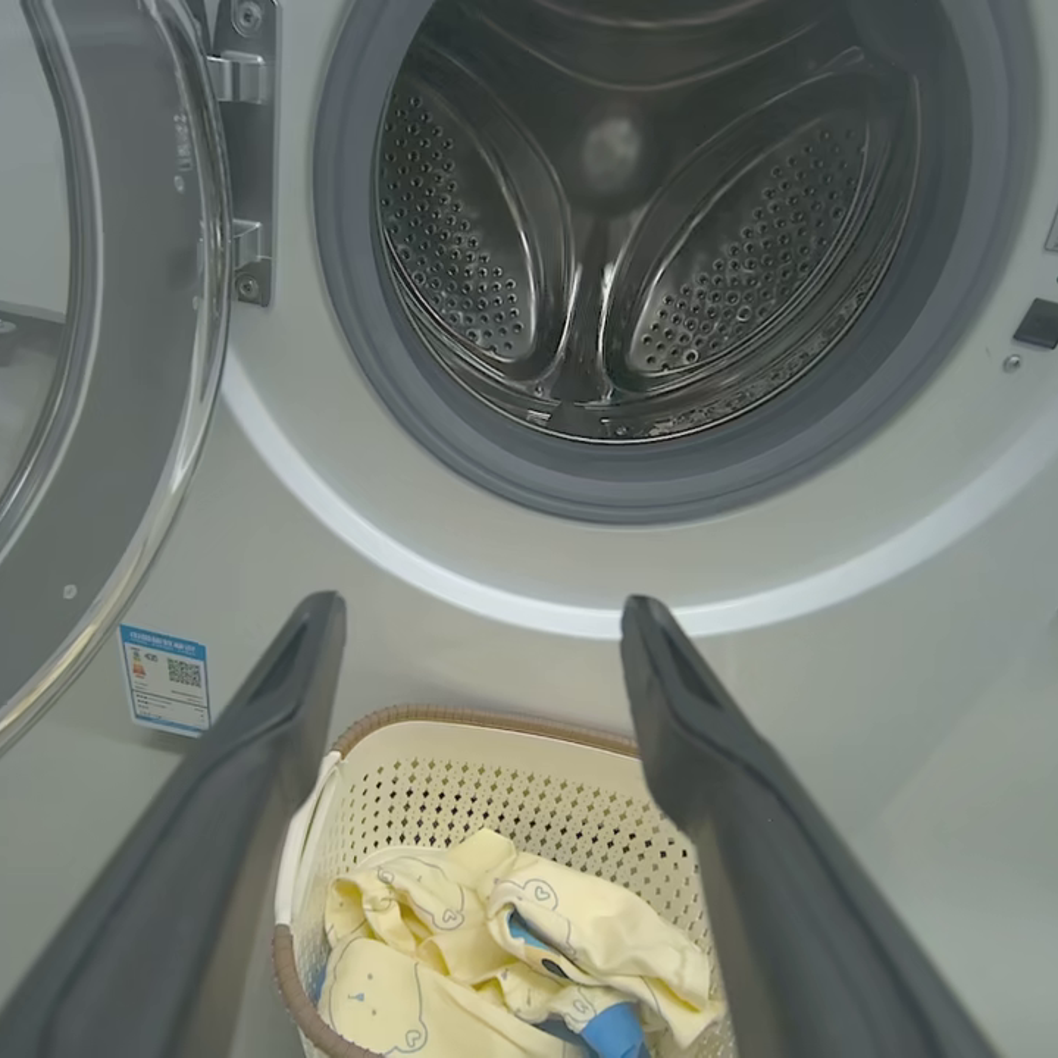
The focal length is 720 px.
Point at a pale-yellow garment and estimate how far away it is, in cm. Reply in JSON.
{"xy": [431, 901], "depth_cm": 47.6}
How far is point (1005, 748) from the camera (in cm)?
78.5
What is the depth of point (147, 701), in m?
0.560
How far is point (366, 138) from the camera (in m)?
0.336
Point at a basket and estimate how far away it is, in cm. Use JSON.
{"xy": [431, 773], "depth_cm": 52.3}
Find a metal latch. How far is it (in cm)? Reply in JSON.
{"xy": [241, 63], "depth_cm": 31.5}
